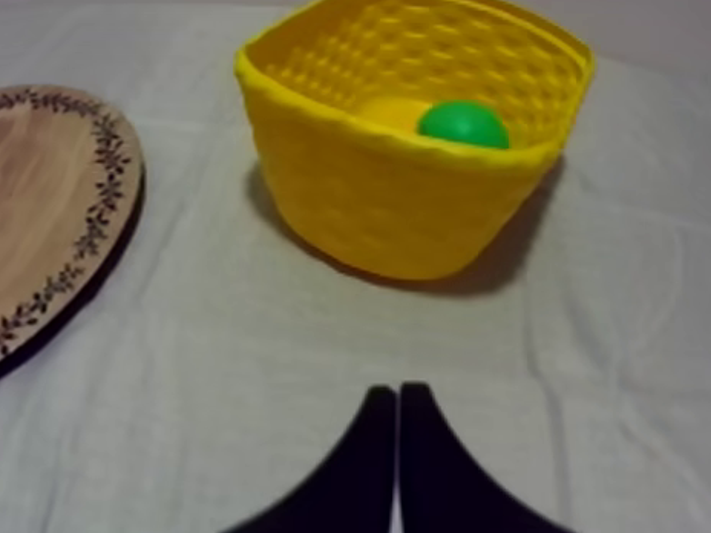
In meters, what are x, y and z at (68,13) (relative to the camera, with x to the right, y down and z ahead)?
(-0.325, -0.277, 0.563)

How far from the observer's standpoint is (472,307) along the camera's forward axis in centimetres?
33.8

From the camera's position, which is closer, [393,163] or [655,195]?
[393,163]

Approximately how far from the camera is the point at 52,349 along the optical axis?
289 mm

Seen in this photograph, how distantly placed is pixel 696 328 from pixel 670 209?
4.87 inches

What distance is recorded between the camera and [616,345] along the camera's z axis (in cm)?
32.6

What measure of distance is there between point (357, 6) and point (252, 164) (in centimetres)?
13.7

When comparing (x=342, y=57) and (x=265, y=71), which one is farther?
(x=342, y=57)

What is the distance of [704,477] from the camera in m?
0.267

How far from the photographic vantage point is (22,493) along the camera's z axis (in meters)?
0.234

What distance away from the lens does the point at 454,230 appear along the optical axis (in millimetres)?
303

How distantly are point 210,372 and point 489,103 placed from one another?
29.3 cm

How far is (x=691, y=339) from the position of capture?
1.097 feet

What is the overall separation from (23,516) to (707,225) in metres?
0.495

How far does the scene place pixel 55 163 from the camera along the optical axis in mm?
383

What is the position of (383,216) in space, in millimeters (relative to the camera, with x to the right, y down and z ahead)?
(14, -25, 301)

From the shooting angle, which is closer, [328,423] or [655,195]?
[328,423]

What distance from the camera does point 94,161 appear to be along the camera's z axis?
37.9 cm

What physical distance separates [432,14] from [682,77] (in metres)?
0.371

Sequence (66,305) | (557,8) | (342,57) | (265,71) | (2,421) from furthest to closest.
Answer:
(557,8)
(342,57)
(265,71)
(66,305)
(2,421)

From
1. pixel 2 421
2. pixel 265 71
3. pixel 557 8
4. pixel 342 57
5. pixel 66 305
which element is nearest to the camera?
pixel 2 421

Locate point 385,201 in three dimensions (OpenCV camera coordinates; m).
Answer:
(0.015, -0.032, 0.292)

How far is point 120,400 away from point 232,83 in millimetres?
297
